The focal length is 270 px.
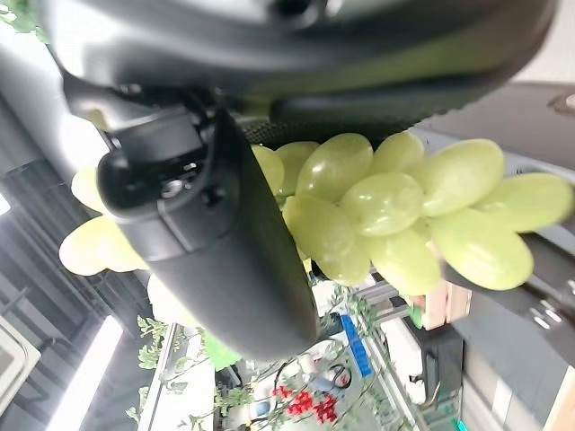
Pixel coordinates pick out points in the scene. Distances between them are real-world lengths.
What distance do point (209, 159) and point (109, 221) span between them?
0.059 m

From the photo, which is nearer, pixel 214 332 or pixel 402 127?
pixel 214 332

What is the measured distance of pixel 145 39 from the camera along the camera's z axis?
0.137ft

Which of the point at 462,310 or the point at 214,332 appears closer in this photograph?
the point at 214,332

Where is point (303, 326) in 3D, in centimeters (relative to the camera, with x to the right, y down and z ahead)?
(0.5, 2.7, 7.0)

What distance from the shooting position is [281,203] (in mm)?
104

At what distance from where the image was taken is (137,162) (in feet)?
0.172

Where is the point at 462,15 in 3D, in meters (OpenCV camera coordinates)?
(0.028, -0.033, 0.043)

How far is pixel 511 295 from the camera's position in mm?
122

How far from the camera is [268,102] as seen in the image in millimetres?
58

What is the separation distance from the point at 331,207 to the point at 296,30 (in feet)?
0.182

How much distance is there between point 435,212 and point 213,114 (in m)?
0.080

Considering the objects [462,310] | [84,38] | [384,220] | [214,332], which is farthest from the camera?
[462,310]

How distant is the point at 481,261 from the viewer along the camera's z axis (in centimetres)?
9.0

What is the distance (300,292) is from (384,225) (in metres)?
0.039

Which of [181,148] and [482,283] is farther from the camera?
[482,283]

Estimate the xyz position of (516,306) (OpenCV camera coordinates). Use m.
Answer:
(0.106, 0.039, 0.124)

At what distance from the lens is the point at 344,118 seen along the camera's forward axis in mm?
64

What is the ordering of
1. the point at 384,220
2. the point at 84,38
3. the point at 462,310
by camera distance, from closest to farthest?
the point at 84,38 < the point at 384,220 < the point at 462,310

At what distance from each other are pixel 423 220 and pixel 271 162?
0.060m

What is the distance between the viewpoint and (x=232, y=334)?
0.061 meters

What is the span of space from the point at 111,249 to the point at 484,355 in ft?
3.313

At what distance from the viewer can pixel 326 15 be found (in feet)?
0.132
